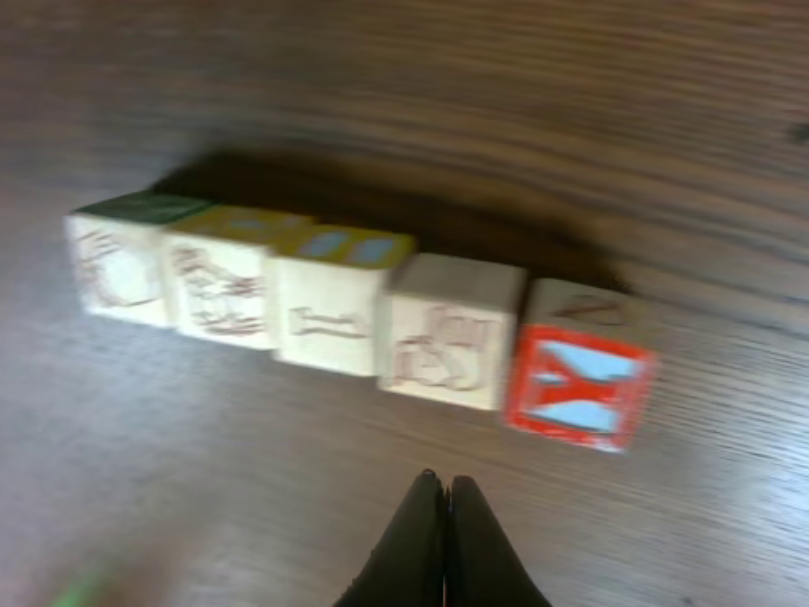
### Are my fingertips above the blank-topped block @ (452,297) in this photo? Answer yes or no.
no

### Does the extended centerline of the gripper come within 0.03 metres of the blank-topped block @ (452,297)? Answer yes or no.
yes

